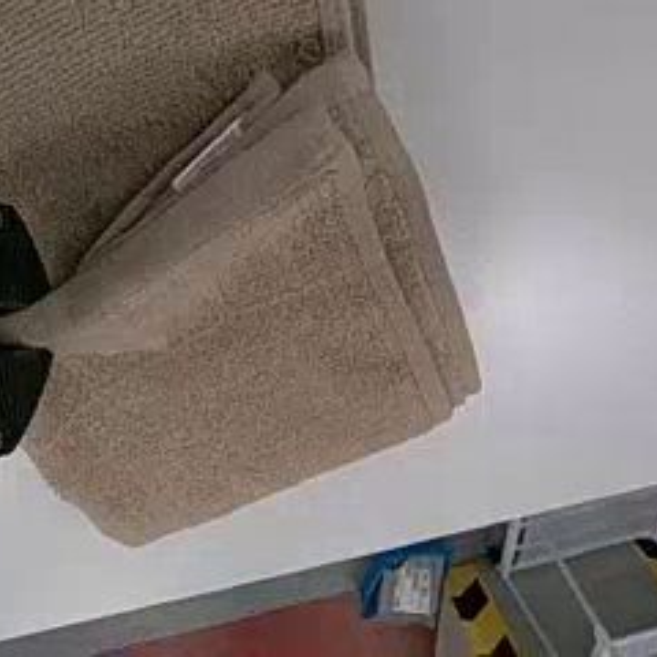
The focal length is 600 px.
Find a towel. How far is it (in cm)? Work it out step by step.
Pixel: (250, 321)
Opposite edges: (29, 449), (422, 196)
Apparent size = √((422 - 29)² + (449 - 196)²) = 467 px
True size ≈ 17.4 cm
Distance = focal length × true size / apparent size = 600 × 17.4 / 467 = 22.4 cm
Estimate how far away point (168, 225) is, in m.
0.19
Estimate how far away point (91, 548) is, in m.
0.34
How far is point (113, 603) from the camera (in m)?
0.37
